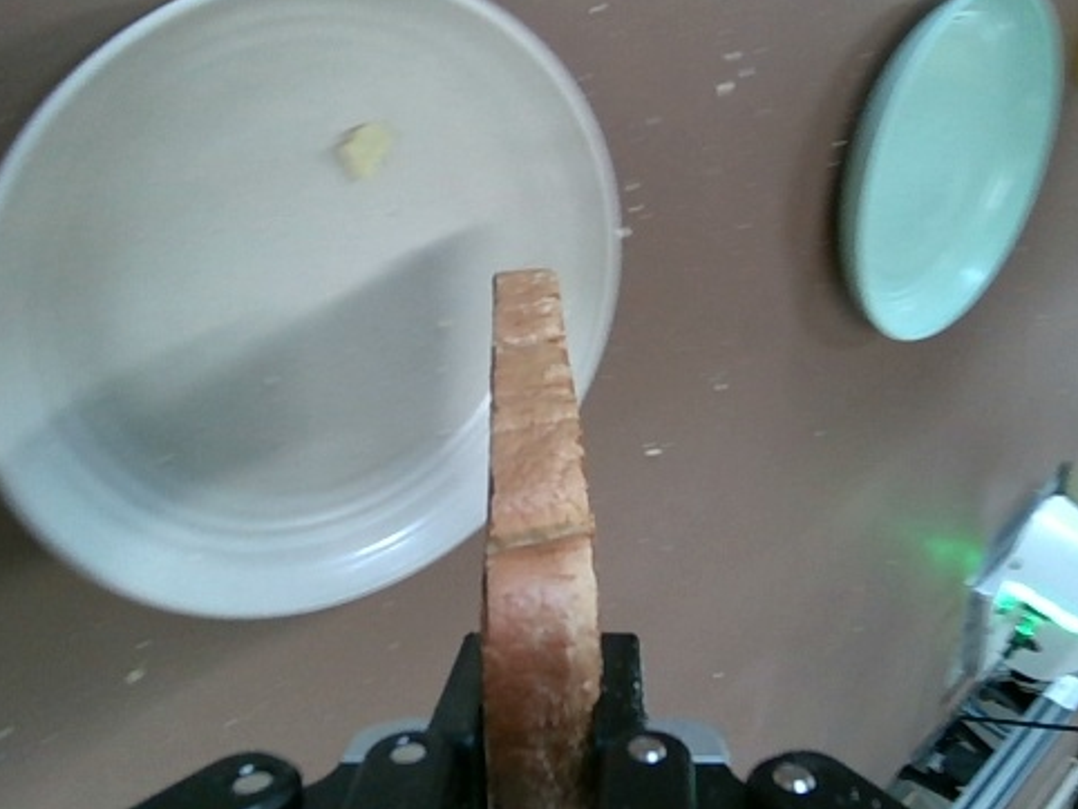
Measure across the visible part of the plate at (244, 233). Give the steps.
True size ≈ 19.4 cm
Opposite edges: (72, 562), (495, 7)
Size in pixels = √((495 - 72)² + (562 - 7)²) = 698 px
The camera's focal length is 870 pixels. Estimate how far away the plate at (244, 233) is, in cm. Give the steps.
Distance from the camera = focal length × true size / size in pixels = 870 × 19.4 / 698 = 24.2 cm
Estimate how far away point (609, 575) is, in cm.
43.8
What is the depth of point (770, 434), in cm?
49.5
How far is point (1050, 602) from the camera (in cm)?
85.3
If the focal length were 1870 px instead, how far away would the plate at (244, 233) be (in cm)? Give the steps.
Distance from the camera = focal length × true size / size in pixels = 1870 × 19.4 / 698 = 52.0 cm
